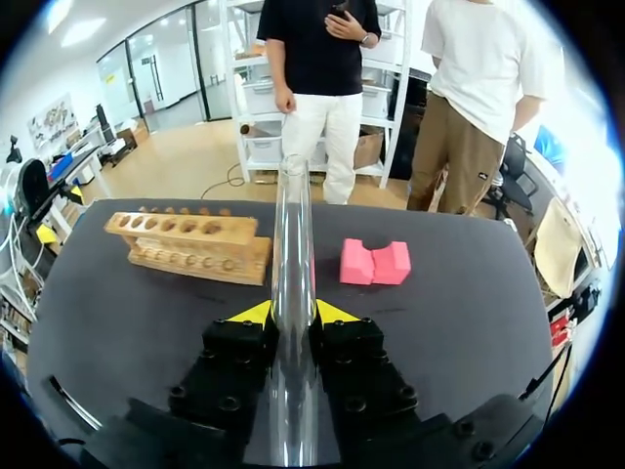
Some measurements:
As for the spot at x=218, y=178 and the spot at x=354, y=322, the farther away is the spot at x=218, y=178.
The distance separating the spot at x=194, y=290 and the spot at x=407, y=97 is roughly 1.8 metres.
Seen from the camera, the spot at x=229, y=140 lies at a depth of 2.3 metres.
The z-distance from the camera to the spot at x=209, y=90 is 2.6 metres.
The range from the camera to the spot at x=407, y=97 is 1.2 metres.
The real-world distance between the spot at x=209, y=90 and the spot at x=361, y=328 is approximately 3.8 metres.
